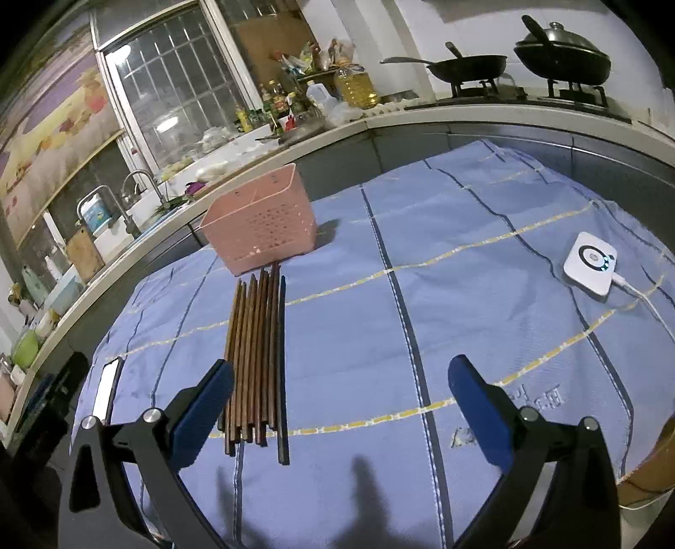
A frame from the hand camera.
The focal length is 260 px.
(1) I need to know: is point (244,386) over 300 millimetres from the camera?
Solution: no
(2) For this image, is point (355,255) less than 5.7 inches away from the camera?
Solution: no
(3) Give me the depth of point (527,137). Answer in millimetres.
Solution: Roughly 401 millimetres.
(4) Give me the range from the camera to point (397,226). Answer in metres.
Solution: Estimated at 0.349 metres.
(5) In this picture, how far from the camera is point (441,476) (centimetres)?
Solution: Around 12.8 centimetres.
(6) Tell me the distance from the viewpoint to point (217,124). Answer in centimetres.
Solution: Roughly 118.9 centimetres from the viewpoint.
